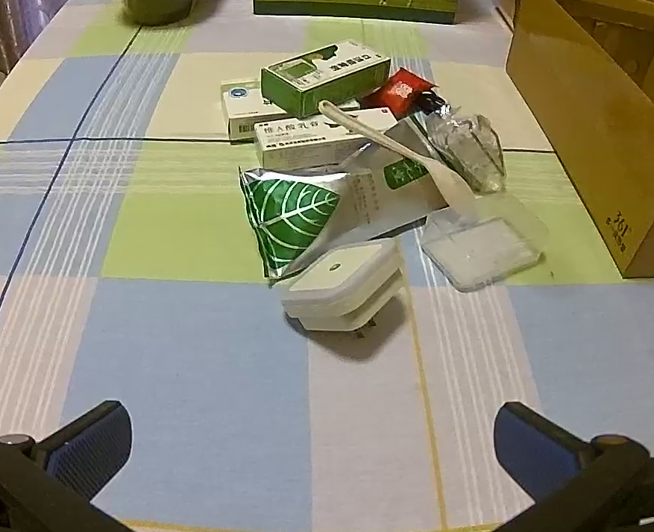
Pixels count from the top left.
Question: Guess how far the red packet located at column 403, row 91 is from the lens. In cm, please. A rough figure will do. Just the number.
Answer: 53

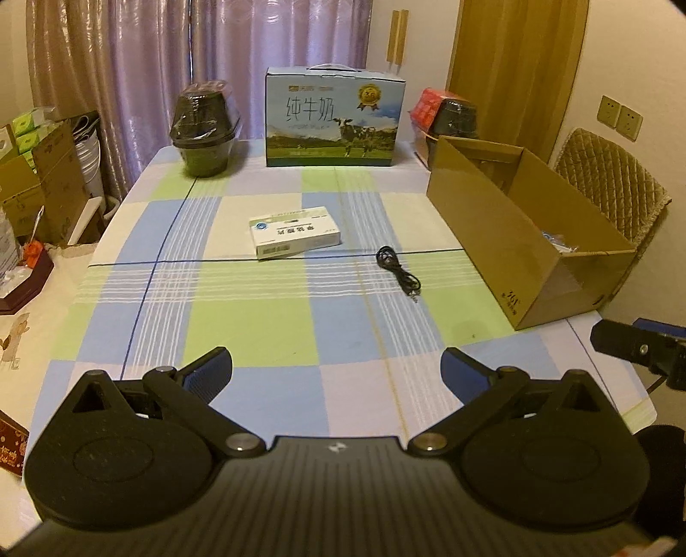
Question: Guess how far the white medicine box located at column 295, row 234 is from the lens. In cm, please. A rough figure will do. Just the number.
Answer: 44

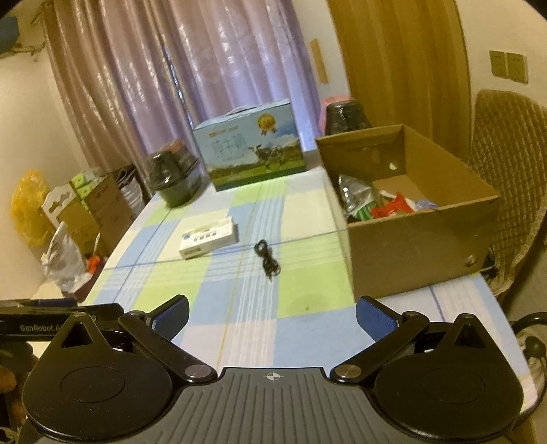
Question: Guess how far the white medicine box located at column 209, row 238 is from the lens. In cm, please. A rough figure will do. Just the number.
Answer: 51

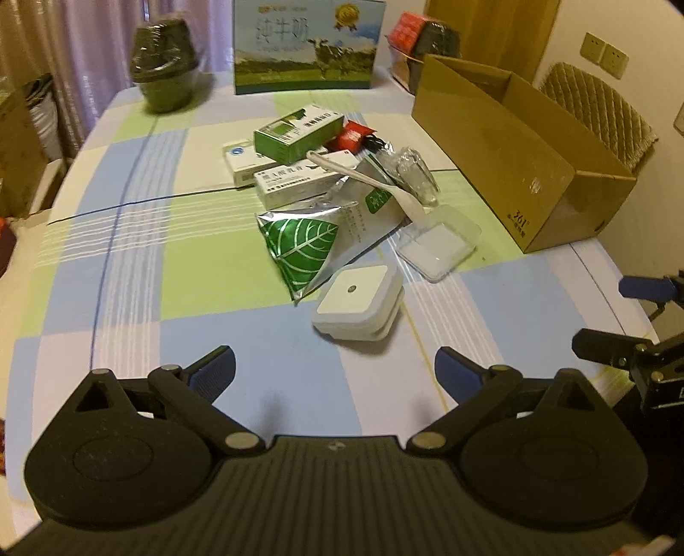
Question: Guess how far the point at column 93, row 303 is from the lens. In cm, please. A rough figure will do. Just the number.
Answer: 25

